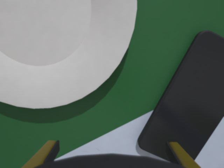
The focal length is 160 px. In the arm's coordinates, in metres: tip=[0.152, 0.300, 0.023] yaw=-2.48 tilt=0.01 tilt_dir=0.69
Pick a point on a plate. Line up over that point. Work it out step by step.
Plate: pixel (60, 48)
Where the gripper would land: (113, 105)
Error right in the image ≈ -0.055 m
Error up in the image ≈ 0.062 m
Image right, in the arm's axes = (cos(yaw), sin(yaw)) = (cos(-2.48), sin(-2.48)) = (-0.789, -0.614)
Image up, in the arm's axes = (-sin(yaw), cos(yaw)) = (0.614, -0.789)
Move = error right * image right + error up * image up = -0.055 * (-0.789, -0.614) + 0.062 * (0.614, -0.789) = (0.081, -0.015) m
Goal = tip + move = (0.152, 0.300) + (0.081, -0.015) = (0.233, 0.285) m
Length of the move = sqrt(0.081^2 + (-0.015)^2) = 0.082 m
Lined up before moving (within 0.02 m)? 0.082 >= 0.02, so no
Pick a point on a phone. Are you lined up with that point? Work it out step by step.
Phone: pixel (189, 100)
Where the gripper would land: (113, 105)
Error right in the image ≈ 0.079 m
Error up in the image ≈ 0.009 m
Image right, in the arm's axes = (cos(yaw), sin(yaw)) = (cos(-2.48), sin(-2.48)) = (-0.789, -0.614)
Image up, in the arm's axes = (-sin(yaw), cos(yaw)) = (0.614, -0.789)
Move = error right * image right + error up * image up = 0.079 * (-0.789, -0.614) + 0.009 * (0.614, -0.789) = (-0.057, -0.056) m
Goal = tip + move = (0.152, 0.300) + (-0.057, -0.056) = (0.095, 0.244) m
Length of the move = sqrt((-0.057)^2 + (-0.056)^2) = 0.080 m
Lined up (within 0.02 m)? 0.080 >= 0.02, so no
